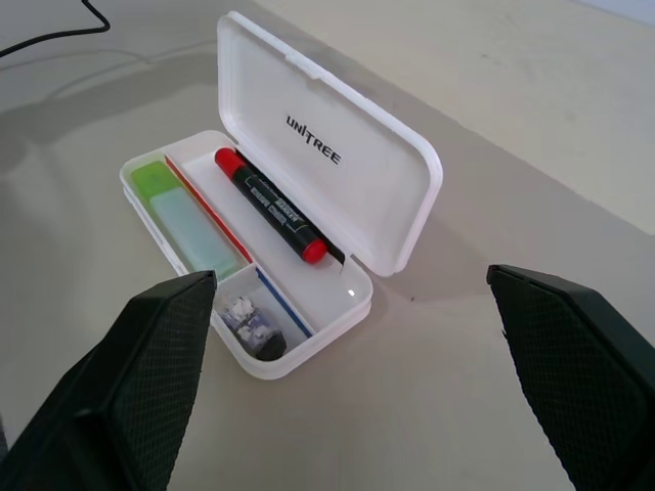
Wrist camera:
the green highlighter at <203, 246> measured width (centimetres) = 3
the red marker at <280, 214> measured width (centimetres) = 2
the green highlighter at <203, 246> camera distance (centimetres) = 26
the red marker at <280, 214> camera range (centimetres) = 27
